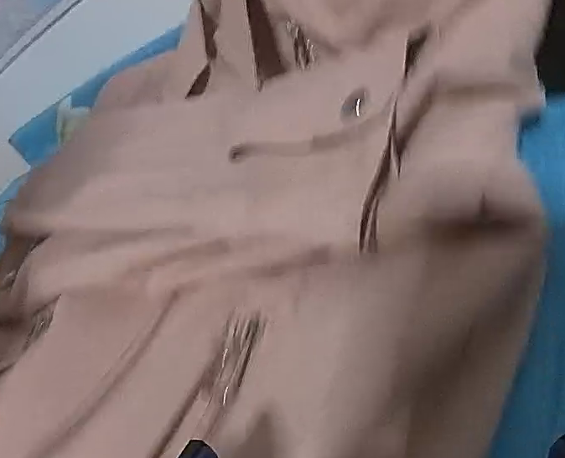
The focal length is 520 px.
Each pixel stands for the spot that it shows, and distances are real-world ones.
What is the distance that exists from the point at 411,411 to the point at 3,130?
33.36 inches

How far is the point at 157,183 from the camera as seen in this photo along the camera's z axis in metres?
0.30

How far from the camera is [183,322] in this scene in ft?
0.76

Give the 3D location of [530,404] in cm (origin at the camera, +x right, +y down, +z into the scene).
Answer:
(7.1, 5.0, 13.2)

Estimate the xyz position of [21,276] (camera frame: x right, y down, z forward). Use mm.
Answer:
(-191, 26, 344)

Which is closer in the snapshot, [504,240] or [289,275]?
[504,240]

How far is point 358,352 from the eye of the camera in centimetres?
16.7

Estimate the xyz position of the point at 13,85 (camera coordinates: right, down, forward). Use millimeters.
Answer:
(-406, -225, 685)

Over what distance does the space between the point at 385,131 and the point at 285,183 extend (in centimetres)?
5.2

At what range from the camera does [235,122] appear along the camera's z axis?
29.1cm

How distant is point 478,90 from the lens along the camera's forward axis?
19.6 cm

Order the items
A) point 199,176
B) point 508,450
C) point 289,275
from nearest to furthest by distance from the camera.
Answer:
point 508,450
point 289,275
point 199,176

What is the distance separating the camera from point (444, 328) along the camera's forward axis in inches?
6.14

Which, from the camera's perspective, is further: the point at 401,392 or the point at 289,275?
the point at 289,275

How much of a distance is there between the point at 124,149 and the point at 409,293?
0.825 feet

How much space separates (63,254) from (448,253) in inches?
9.73

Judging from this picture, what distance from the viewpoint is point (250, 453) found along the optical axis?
0.542 ft

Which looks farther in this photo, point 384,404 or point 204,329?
point 204,329

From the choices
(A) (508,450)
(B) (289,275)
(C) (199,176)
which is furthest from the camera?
(C) (199,176)

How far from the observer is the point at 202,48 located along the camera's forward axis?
1.394 ft

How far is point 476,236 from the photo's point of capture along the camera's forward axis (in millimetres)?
172

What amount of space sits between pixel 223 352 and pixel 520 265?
118mm

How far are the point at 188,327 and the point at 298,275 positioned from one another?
57 mm
